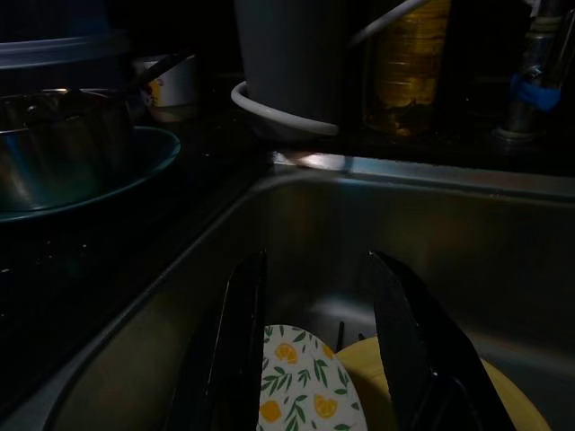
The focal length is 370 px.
Between point (274, 165) and point (328, 40), the one that comes first in depth is point (328, 40).
From the viewpoint of this photo, point (486, 75) is 40.5 cm away.
As for point (479, 144) and point (387, 353), the farther away is point (479, 144).
